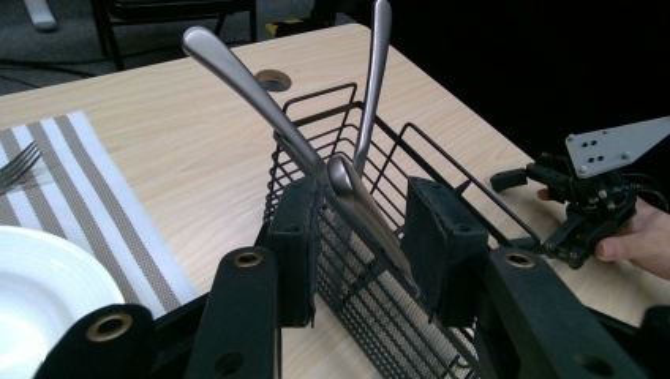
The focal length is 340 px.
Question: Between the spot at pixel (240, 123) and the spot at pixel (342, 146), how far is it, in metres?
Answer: 0.121 m

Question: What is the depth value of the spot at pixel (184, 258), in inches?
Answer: 11.4 in

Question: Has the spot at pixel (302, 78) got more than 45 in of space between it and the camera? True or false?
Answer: False

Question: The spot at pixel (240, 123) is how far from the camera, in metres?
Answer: 0.399 m

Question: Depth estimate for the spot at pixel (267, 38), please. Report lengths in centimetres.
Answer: 164.2 cm

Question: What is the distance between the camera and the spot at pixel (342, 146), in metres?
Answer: 0.416 m

